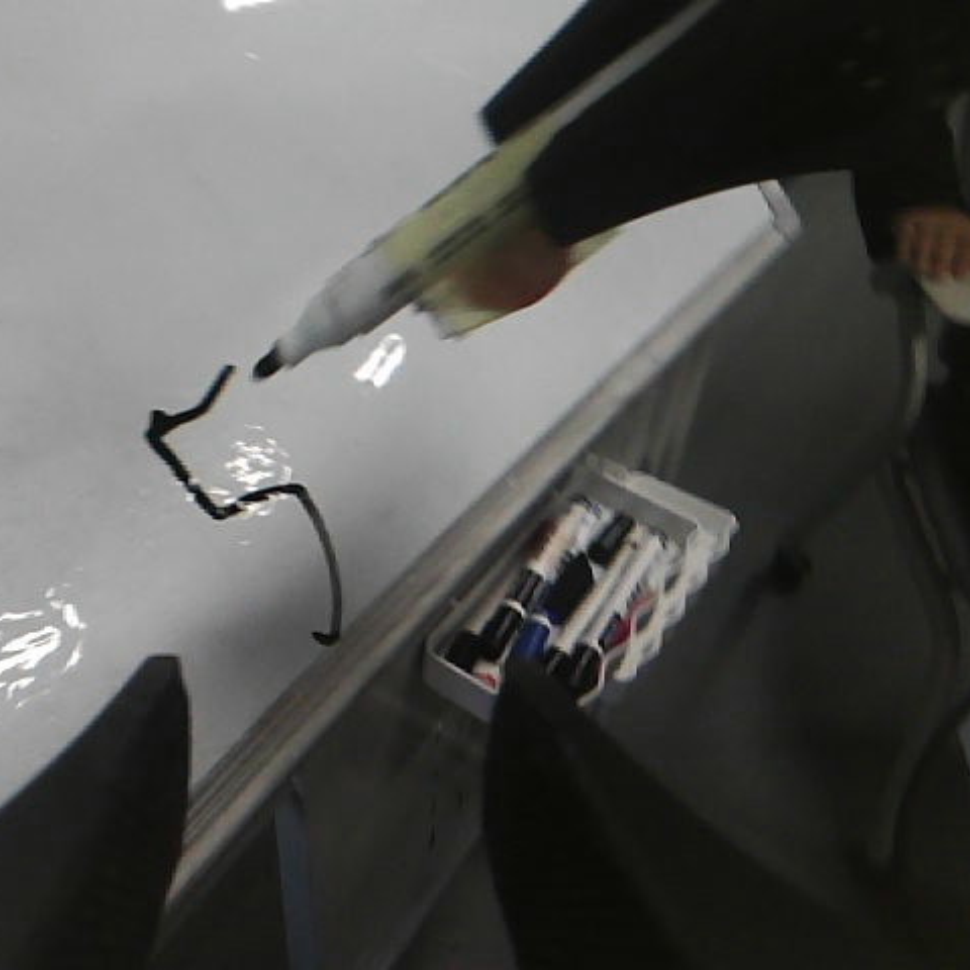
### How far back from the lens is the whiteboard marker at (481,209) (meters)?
0.207

